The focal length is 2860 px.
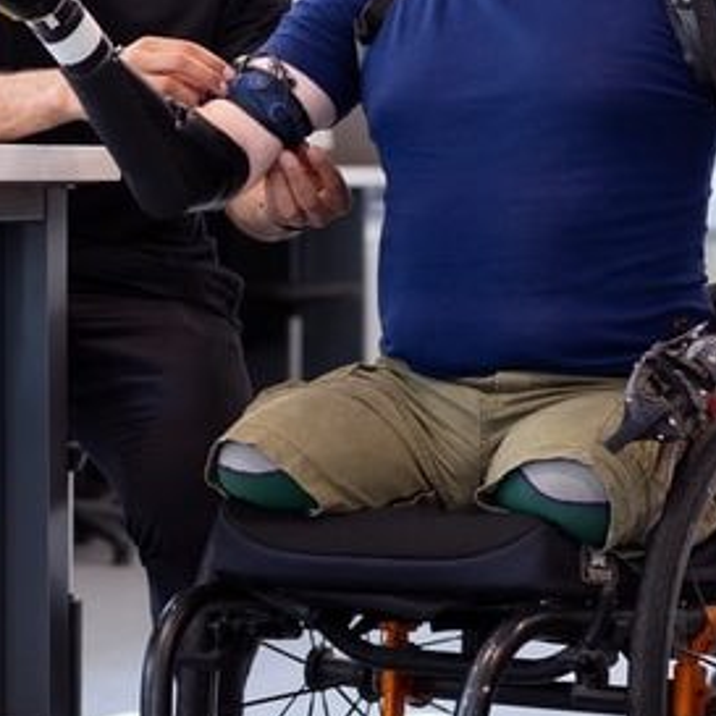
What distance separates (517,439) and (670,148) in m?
0.30

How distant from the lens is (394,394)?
7.93 feet

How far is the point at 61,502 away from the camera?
2682 mm

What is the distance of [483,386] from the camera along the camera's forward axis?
2393 millimetres

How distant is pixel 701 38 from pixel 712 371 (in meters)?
0.30

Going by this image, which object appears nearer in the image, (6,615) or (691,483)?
(691,483)

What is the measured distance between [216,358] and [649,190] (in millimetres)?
597

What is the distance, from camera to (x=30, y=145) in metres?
2.67

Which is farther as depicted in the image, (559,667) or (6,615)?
(6,615)

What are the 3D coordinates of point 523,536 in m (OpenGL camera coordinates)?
(0.13, -0.14, -2.21)

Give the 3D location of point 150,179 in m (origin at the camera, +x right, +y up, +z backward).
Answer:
(-0.17, 0.15, -2.37)

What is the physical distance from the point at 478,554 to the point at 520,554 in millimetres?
32

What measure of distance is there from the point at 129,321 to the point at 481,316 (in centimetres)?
53

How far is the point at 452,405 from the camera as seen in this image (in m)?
2.39

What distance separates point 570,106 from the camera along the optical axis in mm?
2358

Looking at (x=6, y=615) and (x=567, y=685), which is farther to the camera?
(x=6, y=615)

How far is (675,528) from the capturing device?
217cm

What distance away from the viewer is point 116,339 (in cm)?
280

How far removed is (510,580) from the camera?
2.20 meters

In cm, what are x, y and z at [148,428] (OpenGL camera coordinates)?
(-20, -7, -276)

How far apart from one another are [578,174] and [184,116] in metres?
0.33
